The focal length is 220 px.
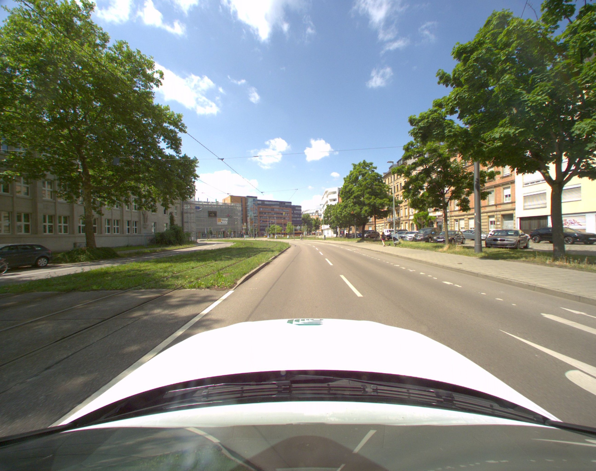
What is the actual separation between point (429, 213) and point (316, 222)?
2716 cm

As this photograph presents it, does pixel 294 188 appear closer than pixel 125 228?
Yes

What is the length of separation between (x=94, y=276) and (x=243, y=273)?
18.3ft

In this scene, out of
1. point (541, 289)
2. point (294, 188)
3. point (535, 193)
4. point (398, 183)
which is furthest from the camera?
point (398, 183)

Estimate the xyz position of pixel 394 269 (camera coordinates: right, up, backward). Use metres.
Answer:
(3.94, -1.50, -9.55)

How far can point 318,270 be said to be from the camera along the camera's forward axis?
933 cm

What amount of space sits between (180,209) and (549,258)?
168 ft

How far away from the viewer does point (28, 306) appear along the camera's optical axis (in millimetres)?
4841

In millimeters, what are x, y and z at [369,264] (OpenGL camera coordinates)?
(3386, -1502, -11180)

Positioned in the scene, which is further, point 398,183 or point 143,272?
point 398,183

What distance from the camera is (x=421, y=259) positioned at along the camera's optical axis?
40.3ft

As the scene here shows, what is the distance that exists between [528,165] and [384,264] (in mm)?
7241

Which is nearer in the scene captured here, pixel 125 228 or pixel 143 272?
pixel 143 272

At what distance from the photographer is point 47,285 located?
6.97 meters

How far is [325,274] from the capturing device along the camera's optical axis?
8.22 meters

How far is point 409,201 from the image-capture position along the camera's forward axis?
61.0 ft

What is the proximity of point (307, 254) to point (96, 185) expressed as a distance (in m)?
18.9

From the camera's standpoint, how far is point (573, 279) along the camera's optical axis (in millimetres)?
6249

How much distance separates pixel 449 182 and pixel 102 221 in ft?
124

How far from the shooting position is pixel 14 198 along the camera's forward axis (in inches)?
785

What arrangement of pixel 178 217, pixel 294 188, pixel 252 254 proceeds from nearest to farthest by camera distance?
pixel 252 254
pixel 294 188
pixel 178 217

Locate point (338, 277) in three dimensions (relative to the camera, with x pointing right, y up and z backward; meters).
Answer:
(1.29, -1.54, -7.97)

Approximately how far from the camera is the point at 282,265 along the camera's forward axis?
10877 mm
